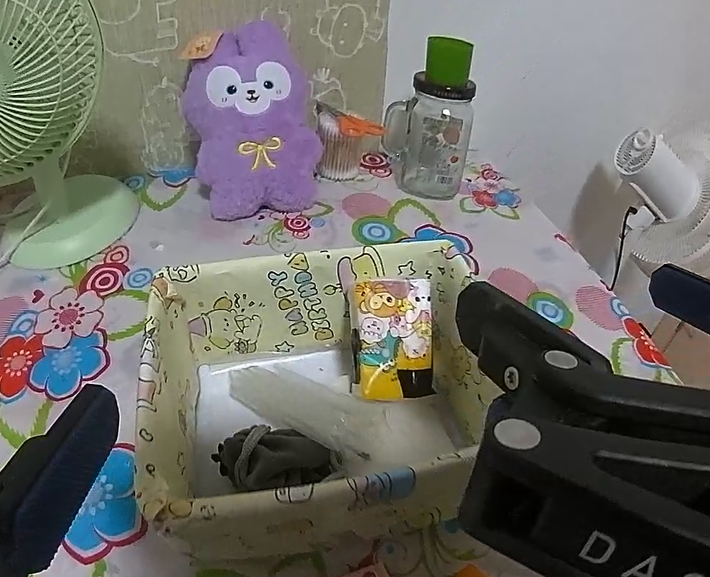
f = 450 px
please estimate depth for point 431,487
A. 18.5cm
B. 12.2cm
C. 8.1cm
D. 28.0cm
A
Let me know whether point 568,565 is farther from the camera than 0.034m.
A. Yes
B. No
A
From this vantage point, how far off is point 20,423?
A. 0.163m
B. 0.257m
B
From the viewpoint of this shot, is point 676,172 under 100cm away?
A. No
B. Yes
B
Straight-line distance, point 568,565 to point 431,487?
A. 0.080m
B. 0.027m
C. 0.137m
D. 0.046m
C
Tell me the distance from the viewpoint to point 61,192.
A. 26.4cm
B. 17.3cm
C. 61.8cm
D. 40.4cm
D
